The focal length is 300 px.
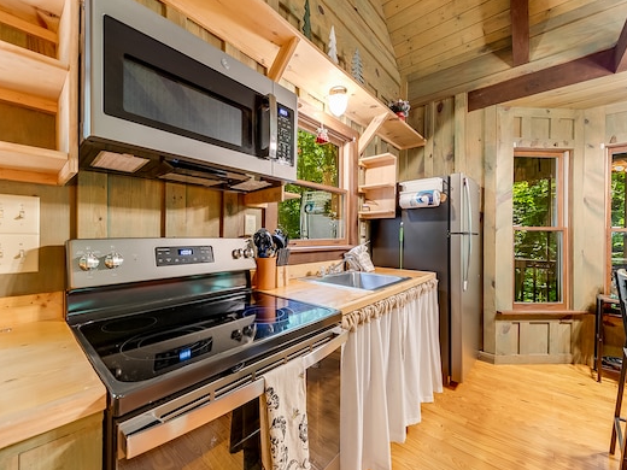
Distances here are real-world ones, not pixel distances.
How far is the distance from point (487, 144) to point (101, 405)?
3425 millimetres

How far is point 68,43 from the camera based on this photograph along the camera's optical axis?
0.78 meters

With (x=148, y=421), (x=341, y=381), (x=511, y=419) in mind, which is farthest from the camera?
(x=511, y=419)

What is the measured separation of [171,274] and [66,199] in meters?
0.43

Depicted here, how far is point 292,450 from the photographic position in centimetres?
87

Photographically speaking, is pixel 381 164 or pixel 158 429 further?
pixel 381 164

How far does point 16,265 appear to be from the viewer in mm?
861

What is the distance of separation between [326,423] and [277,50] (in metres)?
1.75

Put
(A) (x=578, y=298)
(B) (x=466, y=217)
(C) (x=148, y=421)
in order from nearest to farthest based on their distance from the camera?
(C) (x=148, y=421) < (B) (x=466, y=217) < (A) (x=578, y=298)

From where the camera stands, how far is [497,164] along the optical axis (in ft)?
9.66

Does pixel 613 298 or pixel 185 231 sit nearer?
pixel 185 231

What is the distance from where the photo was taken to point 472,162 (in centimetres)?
305

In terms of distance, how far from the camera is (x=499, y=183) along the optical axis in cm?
294

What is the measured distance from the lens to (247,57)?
1.57 meters

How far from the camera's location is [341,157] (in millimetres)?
2476

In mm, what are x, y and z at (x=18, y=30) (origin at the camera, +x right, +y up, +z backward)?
(-919, 635, -865)

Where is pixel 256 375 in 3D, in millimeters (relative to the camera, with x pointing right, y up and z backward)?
(-159, -381, -798)

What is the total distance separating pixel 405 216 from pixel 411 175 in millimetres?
979

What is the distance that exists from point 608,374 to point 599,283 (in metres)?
0.77

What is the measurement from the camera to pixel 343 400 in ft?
4.18

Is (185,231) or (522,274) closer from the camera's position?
(185,231)

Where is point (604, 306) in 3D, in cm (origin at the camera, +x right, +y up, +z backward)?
(254, -63, -276)

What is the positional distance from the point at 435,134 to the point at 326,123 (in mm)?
1669
